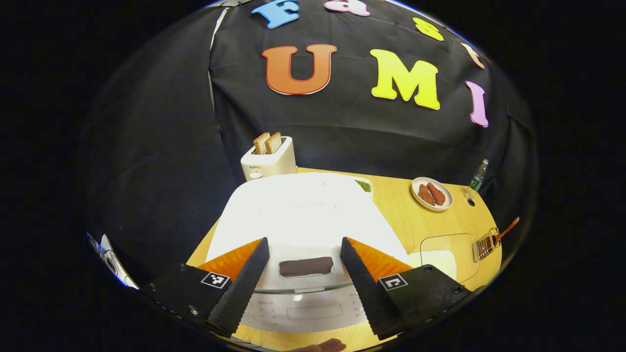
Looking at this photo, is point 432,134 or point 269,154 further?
point 432,134

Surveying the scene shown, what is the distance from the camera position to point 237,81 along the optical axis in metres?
0.509

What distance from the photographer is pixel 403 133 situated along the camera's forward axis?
57.3 cm

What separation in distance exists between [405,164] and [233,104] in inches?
34.52

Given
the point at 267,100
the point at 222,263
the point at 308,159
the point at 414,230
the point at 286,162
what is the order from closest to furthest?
1. the point at 222,263
2. the point at 414,230
3. the point at 286,162
4. the point at 267,100
5. the point at 308,159

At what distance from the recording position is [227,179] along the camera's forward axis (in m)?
0.764

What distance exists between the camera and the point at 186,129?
0.472 metres

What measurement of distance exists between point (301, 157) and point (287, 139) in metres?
0.187

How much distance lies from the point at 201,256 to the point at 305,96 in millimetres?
711

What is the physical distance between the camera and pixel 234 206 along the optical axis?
0.771 ft

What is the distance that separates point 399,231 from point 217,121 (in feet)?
2.909

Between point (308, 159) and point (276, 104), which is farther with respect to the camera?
point (308, 159)

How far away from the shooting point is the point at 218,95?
54.2 centimetres

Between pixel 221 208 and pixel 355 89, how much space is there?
0.939 m

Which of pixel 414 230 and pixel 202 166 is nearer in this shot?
pixel 414 230

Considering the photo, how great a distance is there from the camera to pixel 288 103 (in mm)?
571

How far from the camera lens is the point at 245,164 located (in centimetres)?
38.9

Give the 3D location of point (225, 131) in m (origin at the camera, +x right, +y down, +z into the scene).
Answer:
(-0.434, -0.266, 0.656)

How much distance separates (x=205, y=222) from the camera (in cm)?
66.4

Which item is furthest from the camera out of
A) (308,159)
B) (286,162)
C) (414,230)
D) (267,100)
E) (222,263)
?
(308,159)

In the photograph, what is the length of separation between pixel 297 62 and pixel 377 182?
652 millimetres

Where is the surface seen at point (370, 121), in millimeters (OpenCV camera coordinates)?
(241, -268, 581)

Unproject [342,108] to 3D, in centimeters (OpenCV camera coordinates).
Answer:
(11.9, -32.1, 56.8)
